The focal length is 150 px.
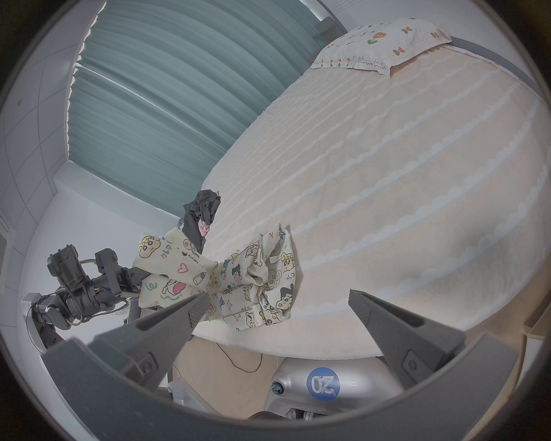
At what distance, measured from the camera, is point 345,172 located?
26.8 cm

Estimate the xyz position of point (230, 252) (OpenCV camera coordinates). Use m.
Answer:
(-0.145, 0.101, 0.466)

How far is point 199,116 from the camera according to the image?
1261mm

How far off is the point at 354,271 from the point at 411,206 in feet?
0.409

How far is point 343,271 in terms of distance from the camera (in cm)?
20.2

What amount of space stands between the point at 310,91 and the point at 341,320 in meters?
0.858

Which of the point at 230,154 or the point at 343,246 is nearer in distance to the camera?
the point at 343,246

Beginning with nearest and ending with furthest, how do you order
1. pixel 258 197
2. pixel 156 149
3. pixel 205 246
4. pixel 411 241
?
1. pixel 411 241
2. pixel 258 197
3. pixel 205 246
4. pixel 156 149

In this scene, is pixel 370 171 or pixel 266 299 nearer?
pixel 370 171

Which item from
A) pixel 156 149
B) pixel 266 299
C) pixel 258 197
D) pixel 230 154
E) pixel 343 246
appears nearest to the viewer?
pixel 343 246

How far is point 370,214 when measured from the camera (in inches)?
8.09

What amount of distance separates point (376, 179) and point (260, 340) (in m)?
0.372

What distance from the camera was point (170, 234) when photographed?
0.861ft

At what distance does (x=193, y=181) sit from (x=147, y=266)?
2065mm

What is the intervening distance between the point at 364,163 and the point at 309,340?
0.318 meters

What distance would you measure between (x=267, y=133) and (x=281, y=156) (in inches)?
13.10

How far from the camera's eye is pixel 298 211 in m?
0.322

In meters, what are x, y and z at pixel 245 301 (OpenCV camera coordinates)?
(-0.063, 0.175, 0.294)

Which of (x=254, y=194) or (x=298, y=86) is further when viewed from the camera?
(x=298, y=86)

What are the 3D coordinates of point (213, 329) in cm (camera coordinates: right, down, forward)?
(-18.8, 33.2, 37.4)

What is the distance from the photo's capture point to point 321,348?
0.174 metres

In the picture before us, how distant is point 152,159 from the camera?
5.016ft

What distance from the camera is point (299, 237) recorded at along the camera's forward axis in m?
0.288
